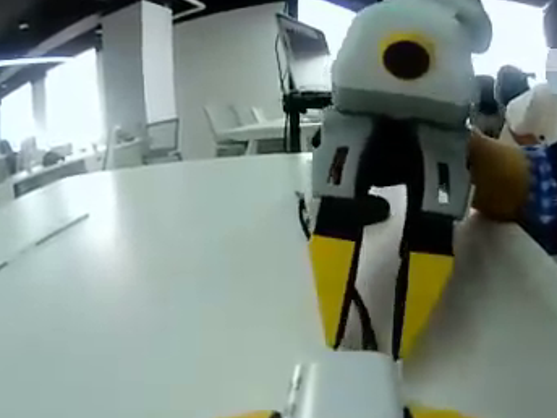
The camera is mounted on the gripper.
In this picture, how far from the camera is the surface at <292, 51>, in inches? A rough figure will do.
35 inches.
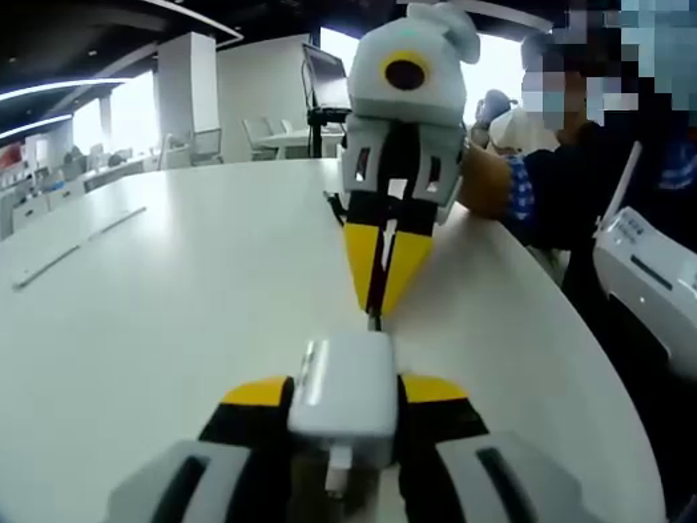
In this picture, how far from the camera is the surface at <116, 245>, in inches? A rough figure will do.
11 inches.
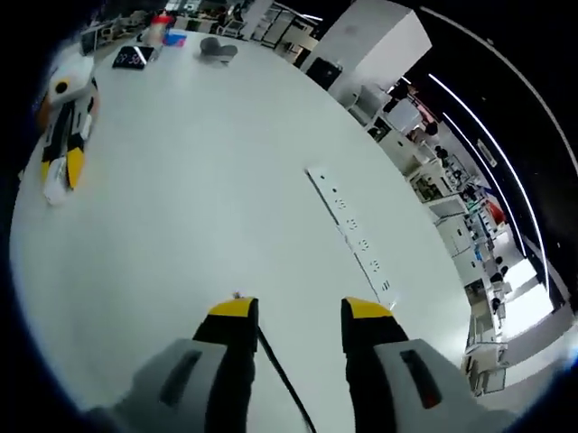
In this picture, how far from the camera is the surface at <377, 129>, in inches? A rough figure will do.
84 inches.
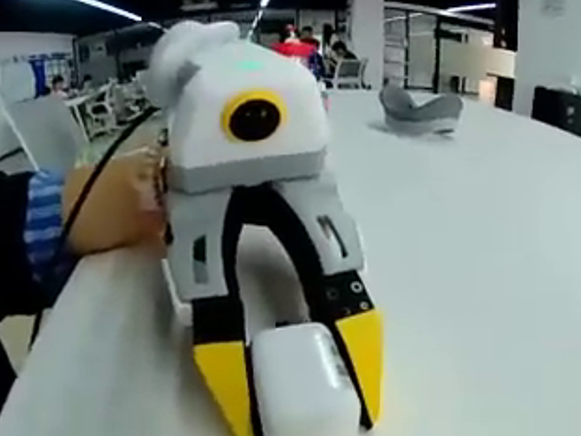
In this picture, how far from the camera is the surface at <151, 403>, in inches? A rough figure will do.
6 inches.
